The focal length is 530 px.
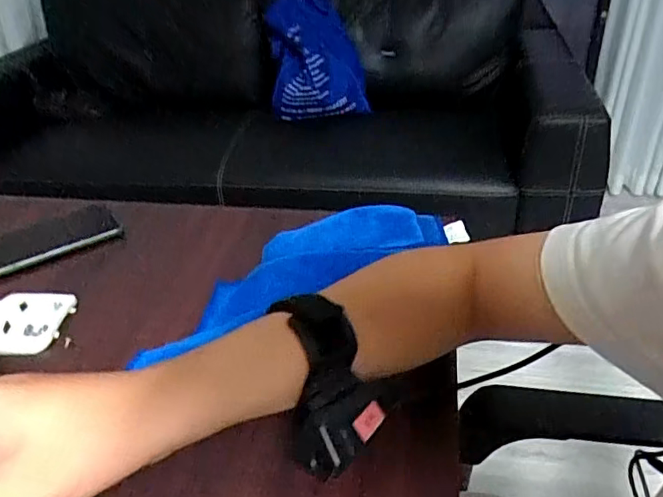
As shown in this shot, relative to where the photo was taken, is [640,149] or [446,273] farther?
[640,149]

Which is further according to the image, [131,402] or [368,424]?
[368,424]

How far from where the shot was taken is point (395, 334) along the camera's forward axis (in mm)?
345

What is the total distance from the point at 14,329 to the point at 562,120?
1145mm

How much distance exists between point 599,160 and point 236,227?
961 mm

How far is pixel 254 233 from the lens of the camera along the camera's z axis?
2.204 ft

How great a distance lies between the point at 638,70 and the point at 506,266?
173.8cm

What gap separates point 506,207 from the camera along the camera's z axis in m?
1.385

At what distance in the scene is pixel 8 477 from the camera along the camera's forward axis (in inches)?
8.19

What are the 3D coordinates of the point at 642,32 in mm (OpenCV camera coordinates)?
(984, -681, 1642)

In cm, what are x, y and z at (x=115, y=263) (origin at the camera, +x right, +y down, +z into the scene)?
(-24.1, 1.7, 60.3)

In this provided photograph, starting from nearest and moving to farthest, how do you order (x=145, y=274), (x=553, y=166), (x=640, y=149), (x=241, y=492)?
(x=241, y=492)
(x=145, y=274)
(x=553, y=166)
(x=640, y=149)

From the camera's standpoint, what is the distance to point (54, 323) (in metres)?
0.482

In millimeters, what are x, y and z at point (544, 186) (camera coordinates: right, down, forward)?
(522, -152, 1280)

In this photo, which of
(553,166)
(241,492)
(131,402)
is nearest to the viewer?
(131,402)

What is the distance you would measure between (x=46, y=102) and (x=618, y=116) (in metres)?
1.885

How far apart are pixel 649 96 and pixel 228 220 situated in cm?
170.4

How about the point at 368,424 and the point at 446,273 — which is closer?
the point at 368,424

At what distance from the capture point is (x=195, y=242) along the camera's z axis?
692 mm

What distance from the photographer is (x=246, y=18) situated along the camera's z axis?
5.293 ft

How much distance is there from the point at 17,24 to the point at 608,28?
200.8 cm

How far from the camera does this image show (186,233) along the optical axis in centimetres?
68.3

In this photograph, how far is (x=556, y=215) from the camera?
4.446 feet
